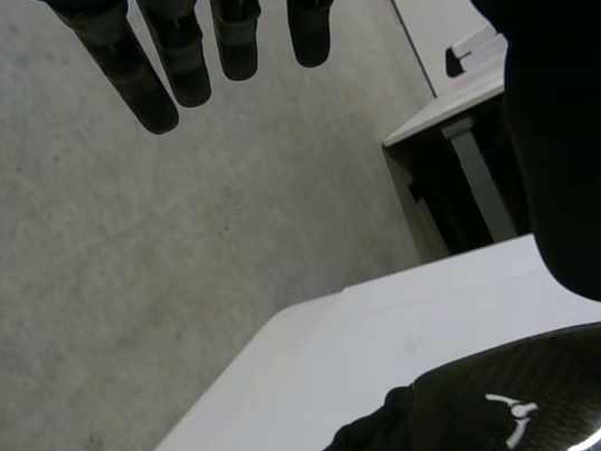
Question: Depth comparison between the point at 550,279 and the point at 317,72: which is farther?
Answer: point at 317,72

Question: Along the viewing direction, how far away is the point at 527,329? In meters, please. Number only.
Answer: 0.459

Question: how far away is the point at 527,329 from the point at 268,10
In meters, please. Number only.
Answer: 1.138

